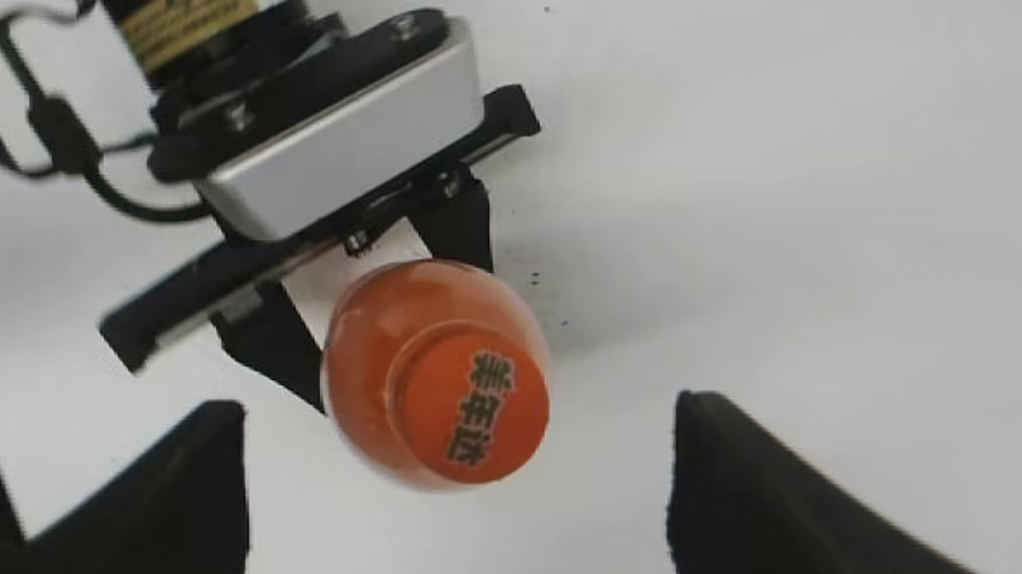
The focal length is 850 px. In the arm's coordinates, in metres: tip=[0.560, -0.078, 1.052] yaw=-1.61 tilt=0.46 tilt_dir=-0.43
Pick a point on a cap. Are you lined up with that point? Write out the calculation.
Cap: pixel (472, 398)
Spot straight below the gripper: (422, 418)
Error right in the picture ≈ 0.010 m
Error up in the picture ≈ 0.003 m
Picture right, in the arm's axes = (cos(yaw), sin(yaw)) = (cos(-1.61), sin(-1.61)) = (-0.039, -0.999)
Picture up, in the arm's axes = (-sin(yaw), cos(yaw)) = (0.999, -0.039)
Move = error right × picture right + error up × picture up = 0.010 × (-0.039, -0.999) + 0.003 × (0.999, -0.039) = (0.003, -0.010) m
Target = tip + move = (0.560, -0.078) + (0.003, -0.010) = (0.563, -0.088) m
Distance to move = √(0.003² + (-0.010)²) = 0.010 m
Lined up (within 0.02 m)? 0.010 < 0.02, so yes
